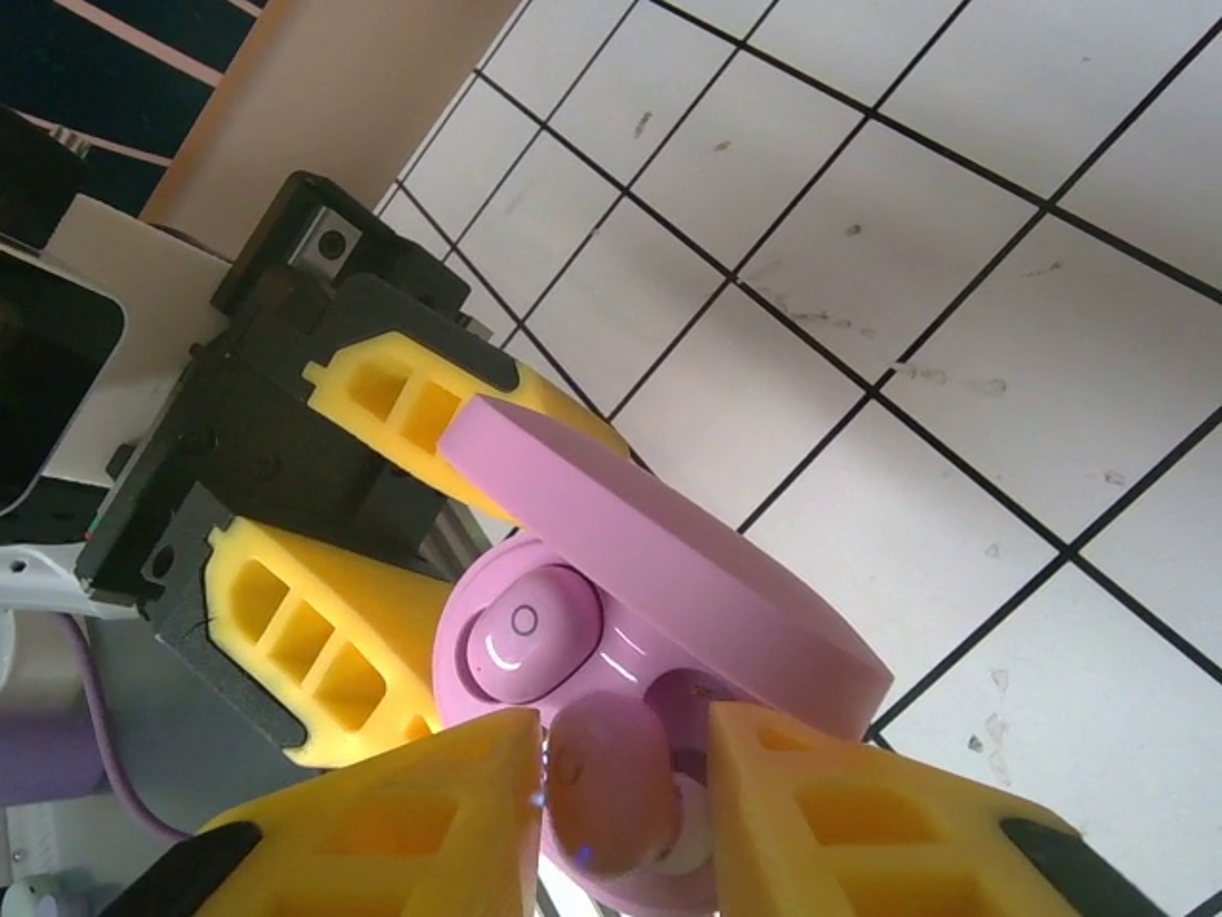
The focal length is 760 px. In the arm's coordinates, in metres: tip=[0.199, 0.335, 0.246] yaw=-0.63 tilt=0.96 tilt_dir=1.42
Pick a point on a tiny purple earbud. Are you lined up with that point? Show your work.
Tiny purple earbud: pixel (541, 629)
Going straight down, the gripper lands at: (627, 745)
Gap right in the picture ≈ -0.012 m
Gap up in the picture ≈ 0.015 m
Picture right, in the arm's axes = (cos(yaw), sin(yaw)) = (cos(-0.63), sin(-0.63)) = (0.808, -0.589)
Picture up, in the arm's axes = (-sin(yaw), cos(yaw)) = (0.589, 0.808)
Move = gap right × picture right + gap up × picture up = -0.012 × (0.808, -0.589) + 0.015 × (0.589, 0.808) = (-0.001, 0.019) m
Target = tip + move = (0.199, 0.335) + (-0.001, 0.019) = (0.198, 0.354) m
Distance to move = √((-0.001)² + 0.019²) = 0.019 m
Lined up (within 0.02 m)? 0.019 < 0.02, so yes
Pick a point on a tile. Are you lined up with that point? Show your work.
Tile: pixel (1075, 367)
Going straight down, the gripper lands at: (627, 745)
Gap right in the picture ≈ 0.059 m
Gap up in the picture ≈ 0.131 m
Picture right, in the arm's axes = (cos(yaw), sin(yaw)) = (cos(-0.63), sin(-0.63)) = (0.808, -0.589)
Picture up, in the arm's axes = (-sin(yaw), cos(yaw)) = (0.589, 0.808)
Move = gap right × picture right + gap up × picture up = 0.059 × (0.808, -0.589) + 0.131 × (0.589, 0.808) = (0.125, 0.071) m
Target = tip + move = (0.199, 0.335) + (0.125, 0.071) = (0.324, 0.406) m
Distance to move = √(0.125² + 0.071²) = 0.144 m
Lined up (within 0.02 m)? 0.144 ≥ 0.02, so no
